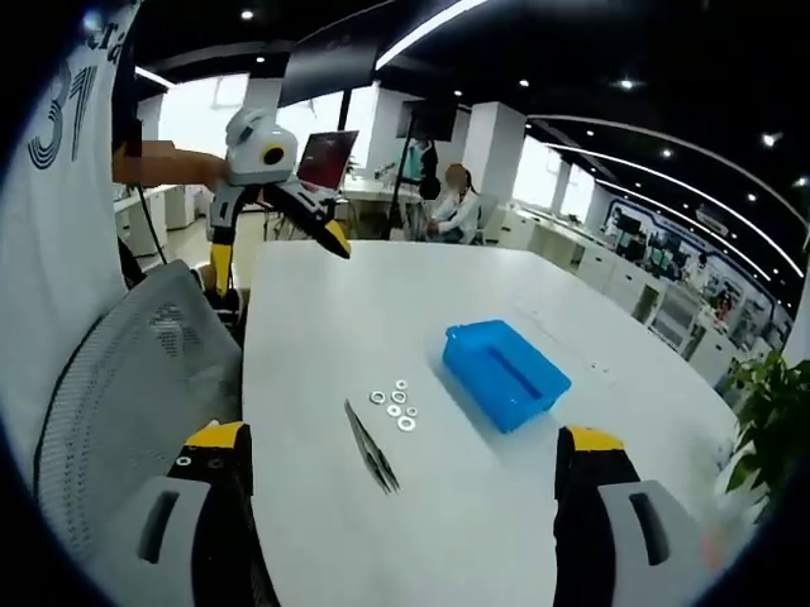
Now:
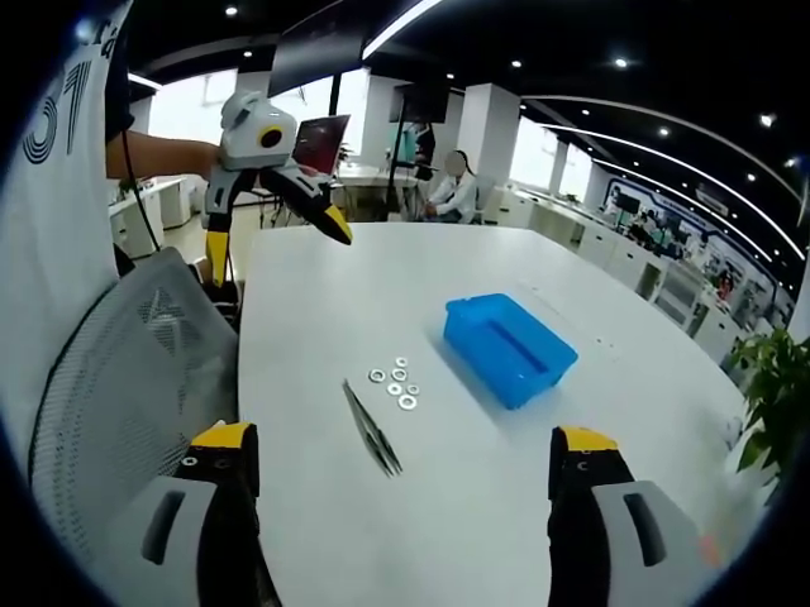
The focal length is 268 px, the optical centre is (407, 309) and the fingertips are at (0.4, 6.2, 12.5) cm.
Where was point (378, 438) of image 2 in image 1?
[378, 457]
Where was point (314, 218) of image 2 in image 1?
[315, 233]
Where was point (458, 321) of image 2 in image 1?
[457, 347]
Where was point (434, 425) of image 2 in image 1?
[432, 447]
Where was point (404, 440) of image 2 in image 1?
[402, 460]
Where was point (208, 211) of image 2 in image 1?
[213, 224]
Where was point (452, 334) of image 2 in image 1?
[451, 359]
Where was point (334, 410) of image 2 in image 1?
[335, 429]
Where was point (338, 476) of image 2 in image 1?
[338, 492]
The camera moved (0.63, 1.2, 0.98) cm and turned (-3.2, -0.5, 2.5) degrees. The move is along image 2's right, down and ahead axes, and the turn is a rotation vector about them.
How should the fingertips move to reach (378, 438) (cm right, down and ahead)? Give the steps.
In image 1: (378, 457)
Lens distortion: too large to triangulate
Depth by eye ~ 23.7 cm
Right of the camera ~ -2.7 cm
Down from the camera ~ 12.5 cm
From the fingertips = (right, down, depth) - fingertips = (-2.7, 12.5, 23.7) - (0.4, 6.2, 12.5) = (-3.1, 6.3, 11.2) cm
Would the fingertips close on that exact spot? no
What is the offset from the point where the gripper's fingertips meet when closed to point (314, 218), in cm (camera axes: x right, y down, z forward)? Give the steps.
In image 1: (315, 233)
Lens distortion: too large to triangulate
Depth by eye ~ 27.3 cm
Right of the camera ~ -10.3 cm
Down from the camera ~ -10.2 cm
From the fingertips = (right, down, depth) - fingertips = (-10.3, -10.2, 27.3) - (0.4, 6.2, 12.5) = (-10.7, -16.4, 14.8) cm
Would the fingertips close on that exact spot? no
